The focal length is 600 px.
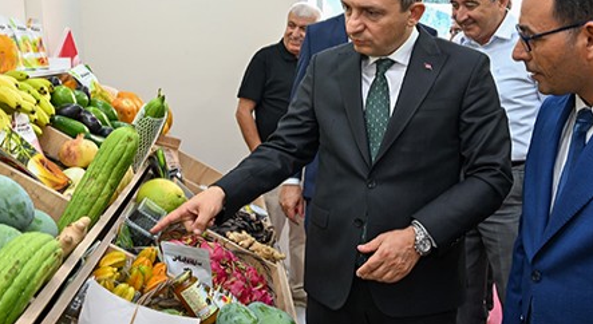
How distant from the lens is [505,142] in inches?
66.0

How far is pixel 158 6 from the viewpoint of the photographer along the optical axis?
4786 mm

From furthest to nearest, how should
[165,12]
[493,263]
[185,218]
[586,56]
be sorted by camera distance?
[165,12], [493,263], [185,218], [586,56]

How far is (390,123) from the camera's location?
5.51 ft

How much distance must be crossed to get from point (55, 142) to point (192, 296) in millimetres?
1111

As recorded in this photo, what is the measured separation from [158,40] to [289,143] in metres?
3.25

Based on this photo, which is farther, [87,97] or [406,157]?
[87,97]

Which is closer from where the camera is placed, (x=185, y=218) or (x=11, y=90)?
(x=185, y=218)

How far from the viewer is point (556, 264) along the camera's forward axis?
123cm

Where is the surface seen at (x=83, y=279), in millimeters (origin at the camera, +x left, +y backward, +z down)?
(397, -1159, 219)

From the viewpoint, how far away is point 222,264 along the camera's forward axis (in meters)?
2.00

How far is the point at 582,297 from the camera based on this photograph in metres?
1.19

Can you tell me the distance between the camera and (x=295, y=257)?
167 inches

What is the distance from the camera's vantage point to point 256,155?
1.84 m

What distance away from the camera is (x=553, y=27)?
1.19m

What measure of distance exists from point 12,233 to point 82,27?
391 centimetres

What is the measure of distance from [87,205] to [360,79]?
0.83 m

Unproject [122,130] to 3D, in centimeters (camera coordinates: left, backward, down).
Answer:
(46, -163, -8)

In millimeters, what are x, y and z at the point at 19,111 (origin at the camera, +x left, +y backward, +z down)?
(928, -2079, -170)

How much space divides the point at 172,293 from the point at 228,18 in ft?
11.8

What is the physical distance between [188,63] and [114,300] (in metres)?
3.93

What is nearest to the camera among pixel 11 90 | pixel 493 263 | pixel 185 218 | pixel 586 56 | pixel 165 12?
pixel 586 56

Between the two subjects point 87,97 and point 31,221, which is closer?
point 31,221
